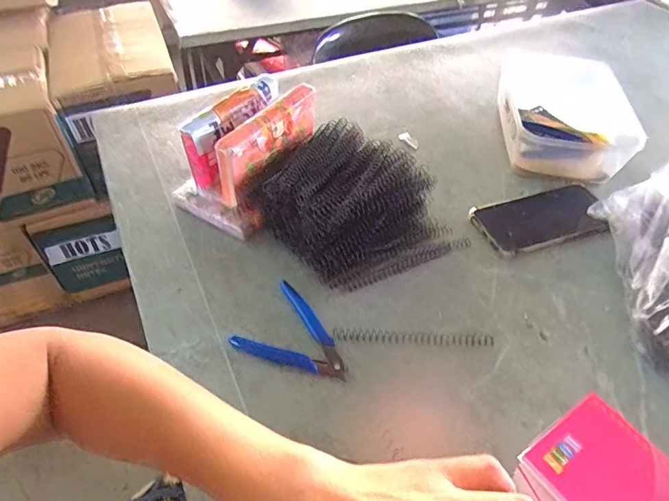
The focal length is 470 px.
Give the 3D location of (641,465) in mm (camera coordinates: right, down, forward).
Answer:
(206, 144, 319)

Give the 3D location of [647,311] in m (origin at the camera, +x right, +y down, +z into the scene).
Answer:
(0.312, 0.061, 0.474)

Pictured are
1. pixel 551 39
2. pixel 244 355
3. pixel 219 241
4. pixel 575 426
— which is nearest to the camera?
pixel 575 426

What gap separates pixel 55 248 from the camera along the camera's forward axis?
1.293m

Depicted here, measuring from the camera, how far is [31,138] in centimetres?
107.1

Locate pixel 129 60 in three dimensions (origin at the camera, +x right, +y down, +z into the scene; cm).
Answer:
(-59.3, -55.0, 132.8)

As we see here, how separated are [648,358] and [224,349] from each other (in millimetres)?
420

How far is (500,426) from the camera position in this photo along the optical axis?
0.418 metres

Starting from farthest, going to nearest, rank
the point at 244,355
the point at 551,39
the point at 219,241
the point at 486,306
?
the point at 551,39
the point at 219,241
the point at 486,306
the point at 244,355

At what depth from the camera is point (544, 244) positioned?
0.566 metres

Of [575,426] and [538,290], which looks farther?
[538,290]

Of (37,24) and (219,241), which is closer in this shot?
(219,241)

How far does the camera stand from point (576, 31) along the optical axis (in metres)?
1.041

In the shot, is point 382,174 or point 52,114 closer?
point 382,174

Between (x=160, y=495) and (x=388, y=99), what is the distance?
0.670m

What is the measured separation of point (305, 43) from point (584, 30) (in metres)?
0.799

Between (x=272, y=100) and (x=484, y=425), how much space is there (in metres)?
0.450

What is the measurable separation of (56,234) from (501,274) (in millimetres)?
1202

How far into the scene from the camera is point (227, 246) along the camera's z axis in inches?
21.61

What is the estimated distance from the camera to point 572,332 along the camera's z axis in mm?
490

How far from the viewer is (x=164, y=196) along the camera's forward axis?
604mm

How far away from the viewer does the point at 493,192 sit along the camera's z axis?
2.096 ft

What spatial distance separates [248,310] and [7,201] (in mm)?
998
